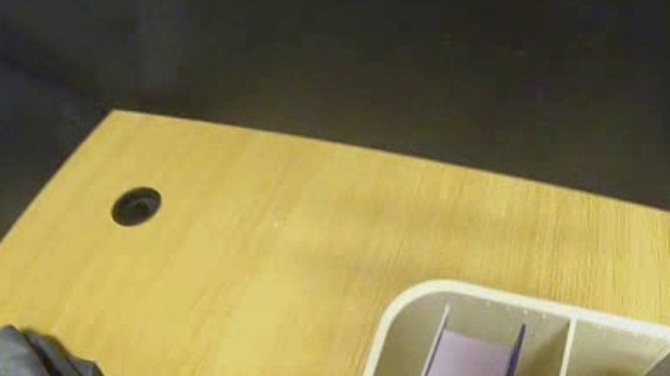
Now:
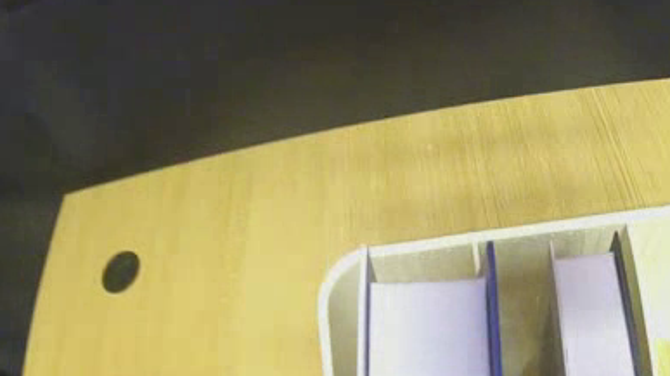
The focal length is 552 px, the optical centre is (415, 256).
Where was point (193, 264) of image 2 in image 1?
[216, 229]
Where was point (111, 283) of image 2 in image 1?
[121, 213]
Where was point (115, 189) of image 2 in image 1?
[166, 124]
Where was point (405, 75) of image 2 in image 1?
[517, 129]
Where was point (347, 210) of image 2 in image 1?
[398, 240]
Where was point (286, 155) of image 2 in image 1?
[356, 162]
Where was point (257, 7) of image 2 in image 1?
[419, 0]
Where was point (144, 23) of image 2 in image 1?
out of view
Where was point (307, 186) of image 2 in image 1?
[363, 199]
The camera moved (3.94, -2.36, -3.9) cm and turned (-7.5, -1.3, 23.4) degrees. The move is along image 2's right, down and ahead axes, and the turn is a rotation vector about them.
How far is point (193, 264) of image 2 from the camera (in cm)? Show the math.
Match in image 1: (216, 229)
Lens distortion: too large to triangulate
Depth by eye ~ 54.0 cm
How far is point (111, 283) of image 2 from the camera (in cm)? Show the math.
Match in image 1: (121, 213)
Lens distortion: too large to triangulate
Depth by eye ~ 55.4 cm
